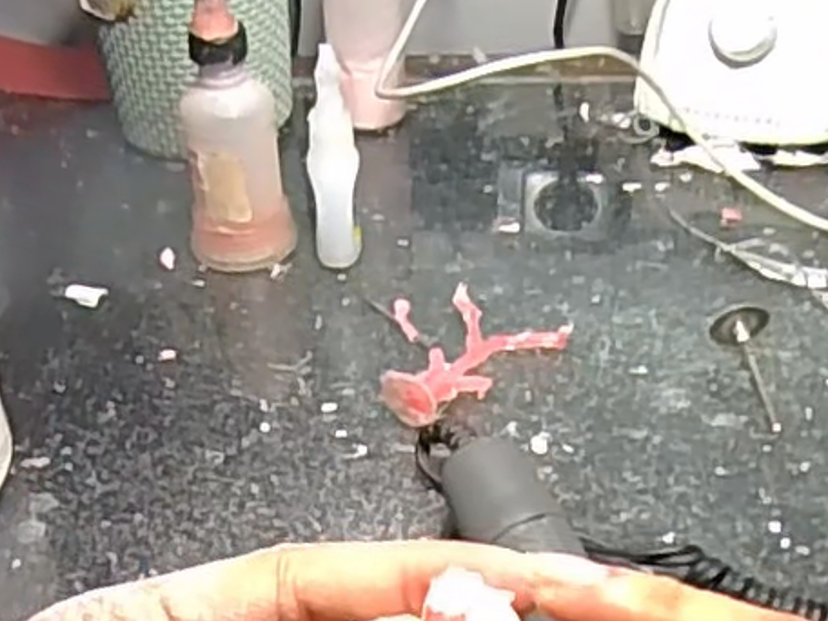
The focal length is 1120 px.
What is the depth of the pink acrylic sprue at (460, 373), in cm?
39.5
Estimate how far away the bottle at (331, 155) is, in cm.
44.0
